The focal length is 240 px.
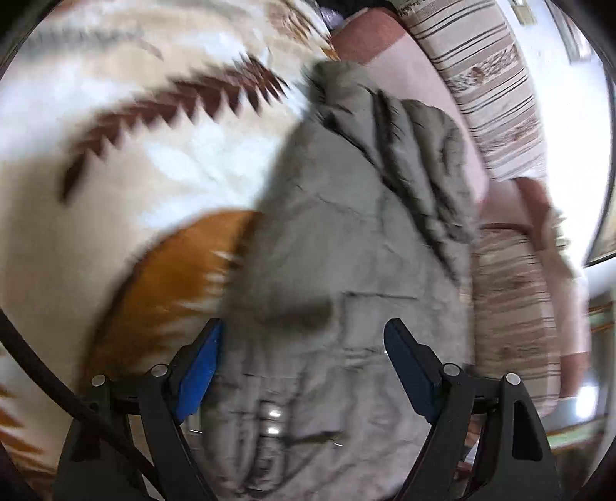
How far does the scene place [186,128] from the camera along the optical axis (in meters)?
0.117

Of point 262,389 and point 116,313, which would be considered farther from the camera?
point 262,389

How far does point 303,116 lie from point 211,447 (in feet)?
0.881

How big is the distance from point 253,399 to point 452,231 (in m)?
0.348

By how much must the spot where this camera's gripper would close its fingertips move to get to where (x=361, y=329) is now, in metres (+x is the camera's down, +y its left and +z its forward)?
(0.014, -0.039, 0.026)

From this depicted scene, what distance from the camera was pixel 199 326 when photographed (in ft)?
0.356

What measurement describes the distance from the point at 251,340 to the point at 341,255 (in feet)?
0.273

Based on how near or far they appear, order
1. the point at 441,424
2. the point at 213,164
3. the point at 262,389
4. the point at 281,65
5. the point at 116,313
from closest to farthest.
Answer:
1. the point at 441,424
2. the point at 116,313
3. the point at 262,389
4. the point at 213,164
5. the point at 281,65

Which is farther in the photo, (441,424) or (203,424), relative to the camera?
(203,424)

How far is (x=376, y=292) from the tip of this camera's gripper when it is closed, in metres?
0.075

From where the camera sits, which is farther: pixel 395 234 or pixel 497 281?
pixel 497 281

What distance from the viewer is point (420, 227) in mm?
308

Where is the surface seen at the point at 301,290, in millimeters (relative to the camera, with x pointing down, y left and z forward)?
(18, 3, 129)

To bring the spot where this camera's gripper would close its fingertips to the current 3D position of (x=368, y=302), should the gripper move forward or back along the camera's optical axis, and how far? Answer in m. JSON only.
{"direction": "forward", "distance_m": 0.039}

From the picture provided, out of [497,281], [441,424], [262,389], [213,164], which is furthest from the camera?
[497,281]

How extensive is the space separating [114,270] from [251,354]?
0.075 metres

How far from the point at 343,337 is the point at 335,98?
0.749ft

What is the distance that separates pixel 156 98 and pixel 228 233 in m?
0.102

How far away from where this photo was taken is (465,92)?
1.378 feet

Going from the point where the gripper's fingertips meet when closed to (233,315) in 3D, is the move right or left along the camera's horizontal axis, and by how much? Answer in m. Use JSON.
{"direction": "left", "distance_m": 0.036}

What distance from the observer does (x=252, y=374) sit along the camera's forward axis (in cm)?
9.9

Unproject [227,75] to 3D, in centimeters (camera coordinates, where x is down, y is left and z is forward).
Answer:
(-14.4, 6.2, 13.8)

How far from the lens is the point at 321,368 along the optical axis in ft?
0.410

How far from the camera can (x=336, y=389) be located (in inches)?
5.04

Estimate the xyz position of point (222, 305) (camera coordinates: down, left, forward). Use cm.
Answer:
(2.5, 4.4, 11.9)

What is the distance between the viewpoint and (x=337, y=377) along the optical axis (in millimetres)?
132

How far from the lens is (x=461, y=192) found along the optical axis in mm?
293
